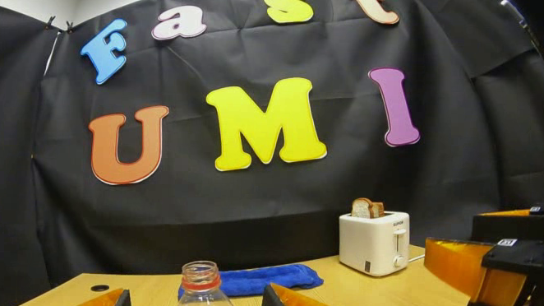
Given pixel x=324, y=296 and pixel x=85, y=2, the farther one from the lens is pixel x=85, y=2.
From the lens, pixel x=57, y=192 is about 66cm away.
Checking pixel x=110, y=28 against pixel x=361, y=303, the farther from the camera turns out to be pixel x=110, y=28.
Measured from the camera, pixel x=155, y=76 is 81cm away.
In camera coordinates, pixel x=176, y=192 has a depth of 71cm.
